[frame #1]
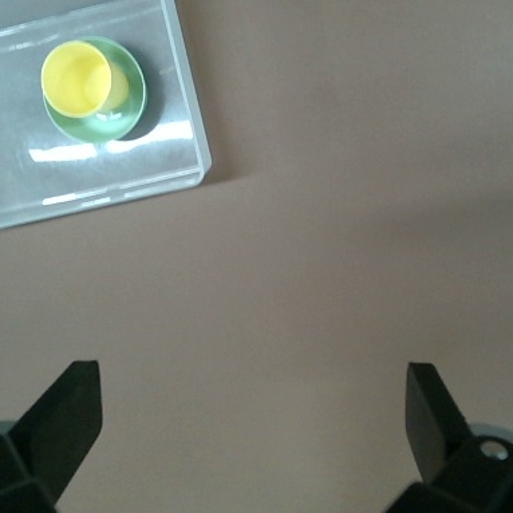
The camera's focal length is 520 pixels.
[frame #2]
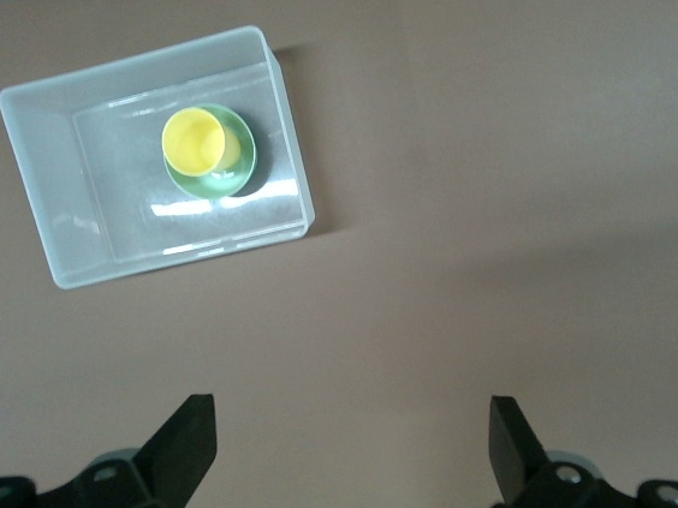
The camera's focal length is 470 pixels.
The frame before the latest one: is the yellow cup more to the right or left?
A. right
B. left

B

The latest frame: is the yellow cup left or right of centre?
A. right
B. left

B

